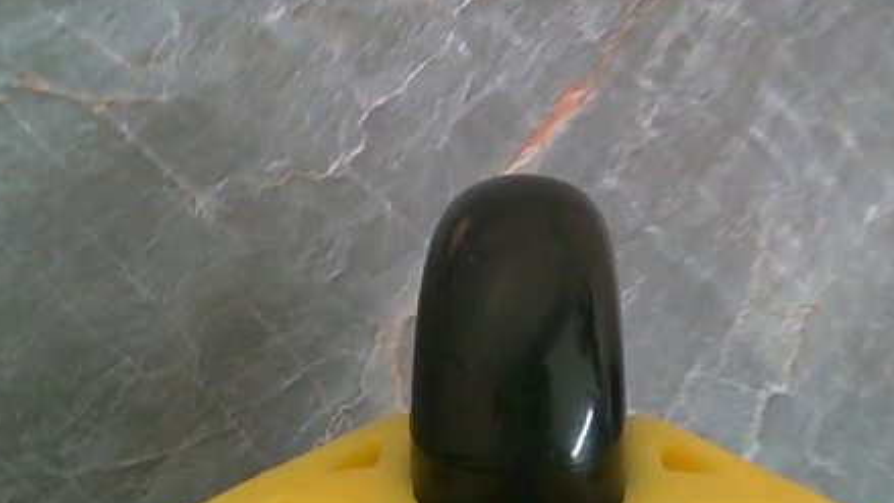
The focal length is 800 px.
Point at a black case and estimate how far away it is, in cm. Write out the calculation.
Position in the image: (516, 353)
Edges: (410, 410), (624, 410)
Apparent span = 624 - 410 = 214 px
Physical span ≈ 1.9 cm
Distance = focal length · physical span / apparent span = 800 · 1.9 / 214 = 7.1 cm
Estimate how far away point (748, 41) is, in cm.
21.7
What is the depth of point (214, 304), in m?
0.137
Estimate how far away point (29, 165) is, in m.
0.129
